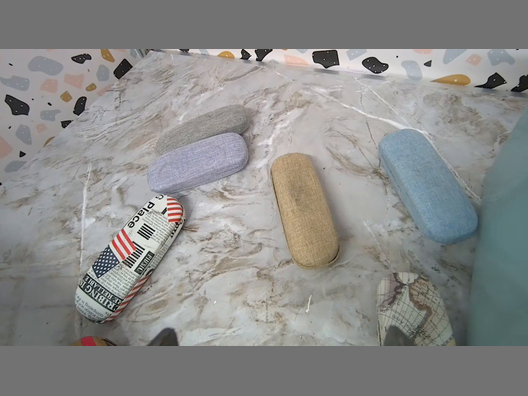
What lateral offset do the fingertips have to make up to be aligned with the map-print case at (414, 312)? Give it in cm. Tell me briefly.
Something like 11.9 cm right.
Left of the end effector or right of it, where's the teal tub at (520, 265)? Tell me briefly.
Right, no doubt.
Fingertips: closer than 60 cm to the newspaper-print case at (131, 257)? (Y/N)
Y
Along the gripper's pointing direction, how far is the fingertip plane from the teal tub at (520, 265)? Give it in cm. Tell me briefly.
7.0 cm from the fingertips.
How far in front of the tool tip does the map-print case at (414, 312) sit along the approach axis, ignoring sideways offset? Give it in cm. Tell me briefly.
10.0 cm in the pointing direction.
